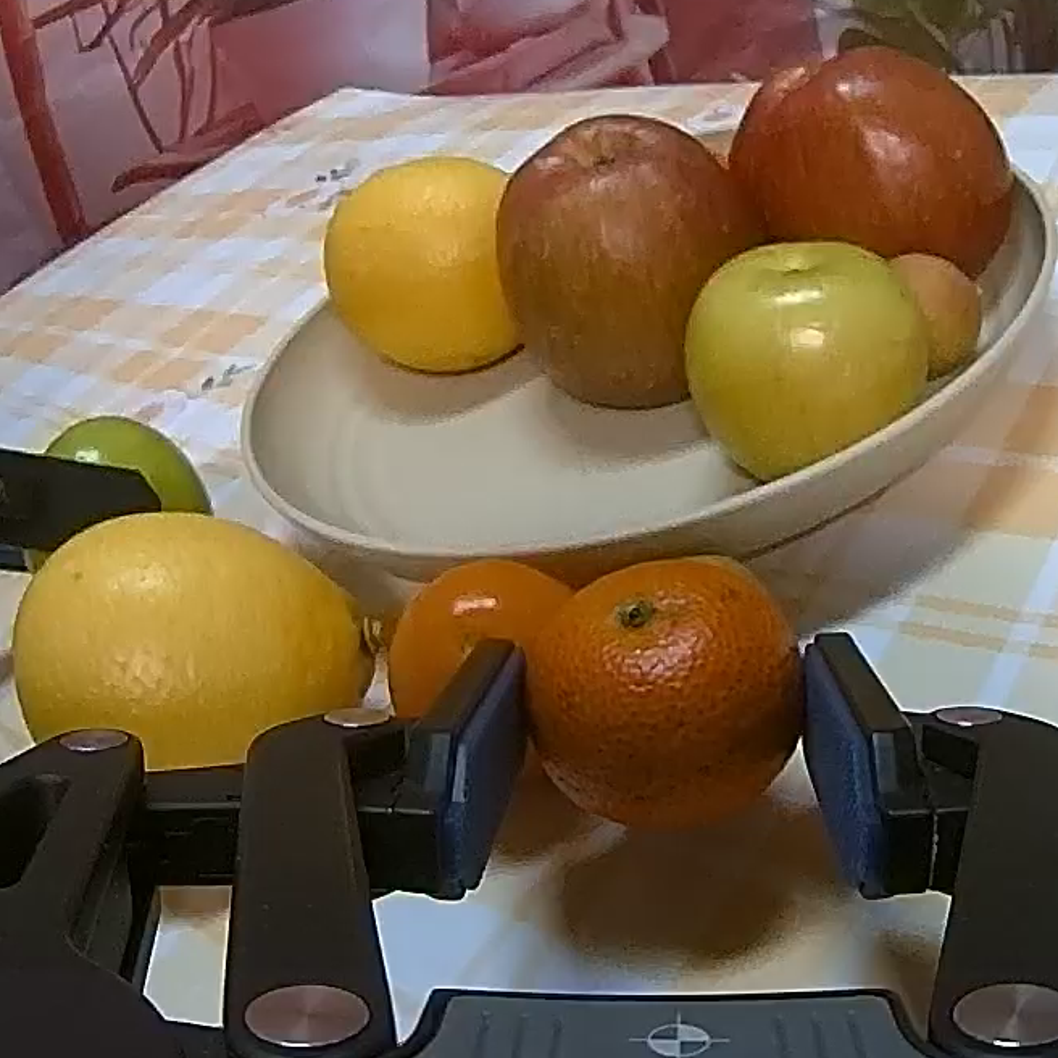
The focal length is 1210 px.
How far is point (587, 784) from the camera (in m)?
0.131
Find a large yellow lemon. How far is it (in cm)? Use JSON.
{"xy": [187, 649], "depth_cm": 17.7}
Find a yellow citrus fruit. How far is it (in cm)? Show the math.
Pixel: (423, 260)
Endpoints: (410, 160), (427, 372)
Size in pixels = sqrt((427 - 410)^2 + (372 - 160)^2) = 213 px
Actual size: about 5.6 cm
Depth = focal length * actual size / size in pixels = 1210 * 5.6 / 213 = 31.8 cm
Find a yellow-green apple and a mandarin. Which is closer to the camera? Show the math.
Yellow-green apple: pixel (803, 358), depth: about 21.4 cm
Mandarin: pixel (666, 691), depth: about 12.9 cm
Depths: 12.9 < 21.4
Closer: mandarin
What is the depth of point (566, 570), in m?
0.199
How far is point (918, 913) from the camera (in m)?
0.153
